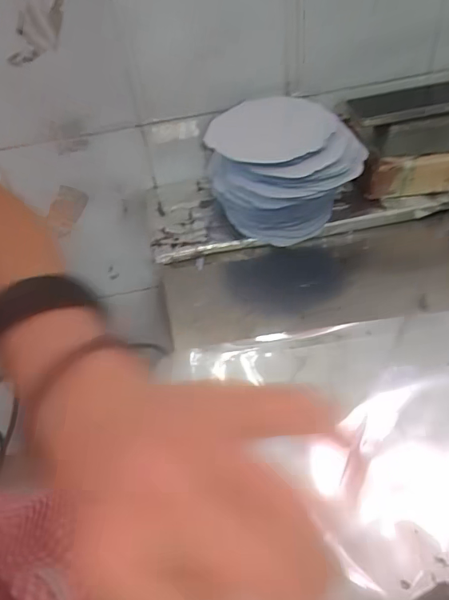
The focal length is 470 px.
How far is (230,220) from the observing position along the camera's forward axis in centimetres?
60.7

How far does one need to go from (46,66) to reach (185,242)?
0.833ft

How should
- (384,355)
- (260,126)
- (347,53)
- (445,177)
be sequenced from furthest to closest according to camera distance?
(347,53)
(260,126)
(445,177)
(384,355)

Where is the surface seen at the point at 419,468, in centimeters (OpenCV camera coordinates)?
(16.8, 14.5, 40.3)

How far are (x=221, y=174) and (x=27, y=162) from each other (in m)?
0.270

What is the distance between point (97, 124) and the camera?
590mm

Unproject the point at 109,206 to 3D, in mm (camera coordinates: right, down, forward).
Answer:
(-167, -137, 681)

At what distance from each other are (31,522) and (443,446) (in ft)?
1.164

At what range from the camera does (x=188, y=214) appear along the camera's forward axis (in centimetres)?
62.6

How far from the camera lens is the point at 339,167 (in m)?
0.519

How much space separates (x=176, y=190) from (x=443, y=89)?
0.381 m

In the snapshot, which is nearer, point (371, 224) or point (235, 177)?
point (235, 177)

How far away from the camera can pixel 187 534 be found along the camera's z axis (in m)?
0.127

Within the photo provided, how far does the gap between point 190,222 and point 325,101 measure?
9.40 inches

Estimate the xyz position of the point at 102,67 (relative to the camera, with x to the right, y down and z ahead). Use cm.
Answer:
(-18.0, -34.3, 69.0)

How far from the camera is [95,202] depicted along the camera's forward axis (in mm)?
674

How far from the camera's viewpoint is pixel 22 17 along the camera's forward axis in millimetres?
493

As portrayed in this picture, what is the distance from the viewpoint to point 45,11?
1.621ft

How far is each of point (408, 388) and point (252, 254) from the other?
10.27 inches

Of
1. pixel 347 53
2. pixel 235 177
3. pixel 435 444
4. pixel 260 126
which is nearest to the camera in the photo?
pixel 435 444

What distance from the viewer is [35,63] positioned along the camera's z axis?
52.8 cm

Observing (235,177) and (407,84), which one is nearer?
(235,177)

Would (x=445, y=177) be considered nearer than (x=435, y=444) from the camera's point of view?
No
